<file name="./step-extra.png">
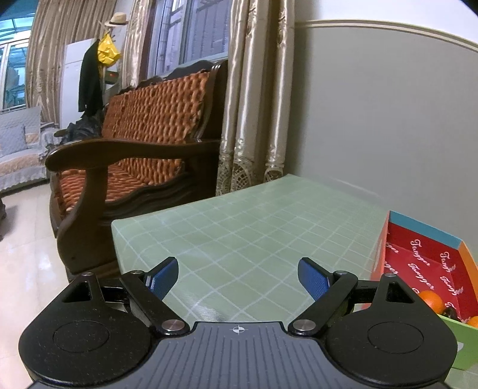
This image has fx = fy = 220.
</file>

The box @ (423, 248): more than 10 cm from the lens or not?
Yes

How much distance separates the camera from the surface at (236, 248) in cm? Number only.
29.1

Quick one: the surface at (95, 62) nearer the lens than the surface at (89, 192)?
No

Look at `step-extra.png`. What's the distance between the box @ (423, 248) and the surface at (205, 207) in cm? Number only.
40.4

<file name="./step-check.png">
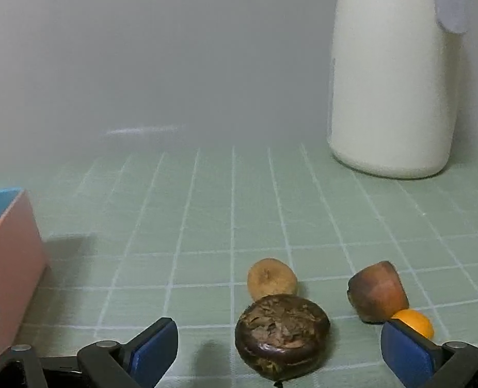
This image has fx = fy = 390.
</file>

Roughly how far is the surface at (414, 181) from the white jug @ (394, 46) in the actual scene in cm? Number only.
12.7

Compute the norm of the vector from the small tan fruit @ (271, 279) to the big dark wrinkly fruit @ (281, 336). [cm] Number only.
4.1

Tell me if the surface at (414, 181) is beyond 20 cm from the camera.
Yes

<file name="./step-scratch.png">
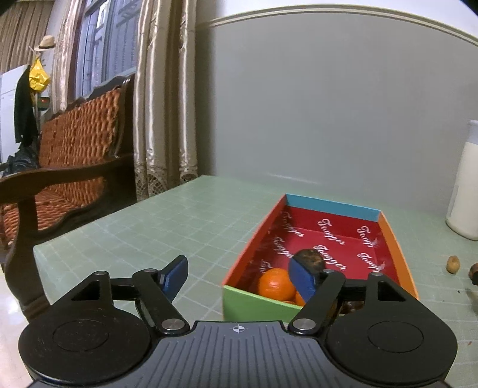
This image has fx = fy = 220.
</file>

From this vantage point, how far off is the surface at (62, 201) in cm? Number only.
91.0

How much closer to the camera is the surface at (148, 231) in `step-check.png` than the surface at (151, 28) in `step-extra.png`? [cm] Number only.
107.9

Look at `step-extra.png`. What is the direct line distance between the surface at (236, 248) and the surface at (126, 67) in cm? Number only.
200.8

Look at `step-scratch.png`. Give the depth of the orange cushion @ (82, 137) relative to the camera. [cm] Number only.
85.0

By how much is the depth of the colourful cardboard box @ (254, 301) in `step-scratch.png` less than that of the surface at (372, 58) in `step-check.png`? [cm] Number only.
14.9

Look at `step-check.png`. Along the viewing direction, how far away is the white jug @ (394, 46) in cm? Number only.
28.5

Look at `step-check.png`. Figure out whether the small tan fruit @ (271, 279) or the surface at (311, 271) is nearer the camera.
small tan fruit @ (271, 279)

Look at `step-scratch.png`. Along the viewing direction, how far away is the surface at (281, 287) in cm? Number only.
19.4

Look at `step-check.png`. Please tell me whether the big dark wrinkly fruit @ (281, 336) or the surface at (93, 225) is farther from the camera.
surface at (93, 225)

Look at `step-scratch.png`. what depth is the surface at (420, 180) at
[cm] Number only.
43.4

